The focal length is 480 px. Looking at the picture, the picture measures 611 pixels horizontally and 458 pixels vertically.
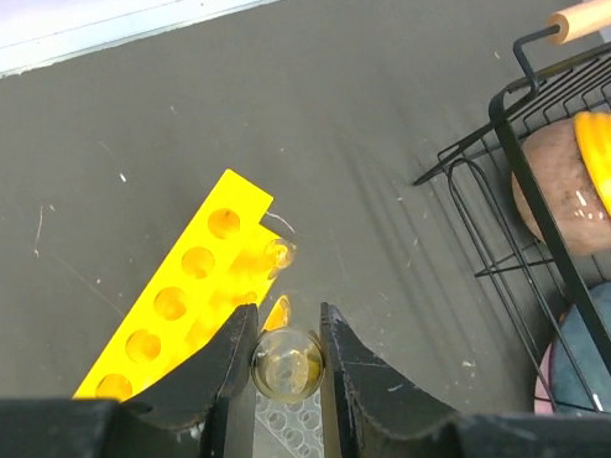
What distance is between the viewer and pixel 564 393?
396 millimetres

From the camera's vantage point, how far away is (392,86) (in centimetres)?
49.1

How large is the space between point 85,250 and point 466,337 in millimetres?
345

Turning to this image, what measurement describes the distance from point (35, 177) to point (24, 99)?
2.76 inches

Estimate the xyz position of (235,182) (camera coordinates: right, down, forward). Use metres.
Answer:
(-0.049, -0.032, 0.336)

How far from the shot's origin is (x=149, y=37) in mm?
444

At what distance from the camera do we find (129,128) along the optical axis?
16.56 inches

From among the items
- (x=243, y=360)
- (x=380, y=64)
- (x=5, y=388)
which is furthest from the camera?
(x=380, y=64)

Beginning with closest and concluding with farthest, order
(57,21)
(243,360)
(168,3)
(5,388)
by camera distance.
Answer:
(243,360) → (5,388) → (57,21) → (168,3)

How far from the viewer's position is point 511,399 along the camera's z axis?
0.44m

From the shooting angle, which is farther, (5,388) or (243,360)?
(5,388)

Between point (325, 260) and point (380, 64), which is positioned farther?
point (380, 64)

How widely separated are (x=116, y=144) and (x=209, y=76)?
4.18 inches

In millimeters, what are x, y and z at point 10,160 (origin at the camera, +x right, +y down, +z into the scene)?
(-245, -57, 391)

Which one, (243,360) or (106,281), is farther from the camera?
(106,281)

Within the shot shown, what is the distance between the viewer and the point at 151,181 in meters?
0.41

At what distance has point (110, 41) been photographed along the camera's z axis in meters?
0.44

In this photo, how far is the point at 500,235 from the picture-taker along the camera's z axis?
0.48 metres

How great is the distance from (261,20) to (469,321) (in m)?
0.35

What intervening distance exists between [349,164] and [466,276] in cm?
15.4

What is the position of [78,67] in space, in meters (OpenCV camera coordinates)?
(-0.200, -0.142, 0.422)

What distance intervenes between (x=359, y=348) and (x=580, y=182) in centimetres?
38.3

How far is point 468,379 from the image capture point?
438mm
